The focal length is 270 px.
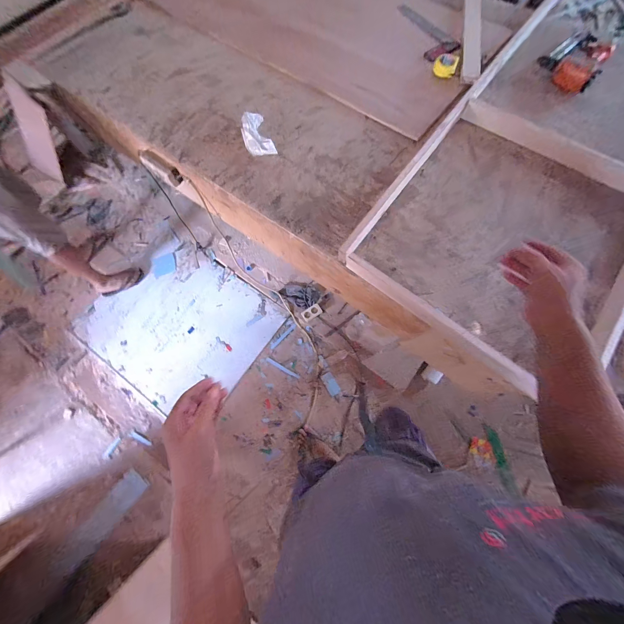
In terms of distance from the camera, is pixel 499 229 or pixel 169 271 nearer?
pixel 499 229

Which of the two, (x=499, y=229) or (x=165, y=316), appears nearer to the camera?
(x=499, y=229)

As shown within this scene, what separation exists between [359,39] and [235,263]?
1.117m

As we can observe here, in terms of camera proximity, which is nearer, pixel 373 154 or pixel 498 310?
pixel 498 310

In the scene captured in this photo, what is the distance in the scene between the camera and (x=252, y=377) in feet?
4.562

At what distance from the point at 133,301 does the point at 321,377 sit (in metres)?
1.126

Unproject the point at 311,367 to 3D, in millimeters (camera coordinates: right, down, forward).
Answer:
(-3, 292, 1406)

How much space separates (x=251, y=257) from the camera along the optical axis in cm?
155.4

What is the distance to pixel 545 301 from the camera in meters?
0.422

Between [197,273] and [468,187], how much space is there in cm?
137.4

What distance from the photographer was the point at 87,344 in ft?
4.668

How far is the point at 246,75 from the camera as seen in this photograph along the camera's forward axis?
0.875 m

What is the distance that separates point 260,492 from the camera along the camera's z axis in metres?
1.258

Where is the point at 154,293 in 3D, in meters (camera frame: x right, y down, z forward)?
(-0.895, -0.103, 1.523)

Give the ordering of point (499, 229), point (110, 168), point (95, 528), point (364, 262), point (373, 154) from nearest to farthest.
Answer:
point (364, 262), point (499, 229), point (373, 154), point (95, 528), point (110, 168)

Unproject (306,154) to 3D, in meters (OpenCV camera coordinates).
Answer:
(-0.017, -0.469, 0.797)

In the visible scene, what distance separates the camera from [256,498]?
124.7 centimetres

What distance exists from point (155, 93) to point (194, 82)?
0.428 feet

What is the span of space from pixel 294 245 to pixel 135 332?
1162 millimetres

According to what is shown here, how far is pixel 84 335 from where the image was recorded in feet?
4.723

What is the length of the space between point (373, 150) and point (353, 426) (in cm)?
117.2

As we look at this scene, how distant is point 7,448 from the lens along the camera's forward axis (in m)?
1.279

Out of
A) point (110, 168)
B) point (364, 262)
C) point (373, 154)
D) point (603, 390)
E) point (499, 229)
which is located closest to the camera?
point (603, 390)
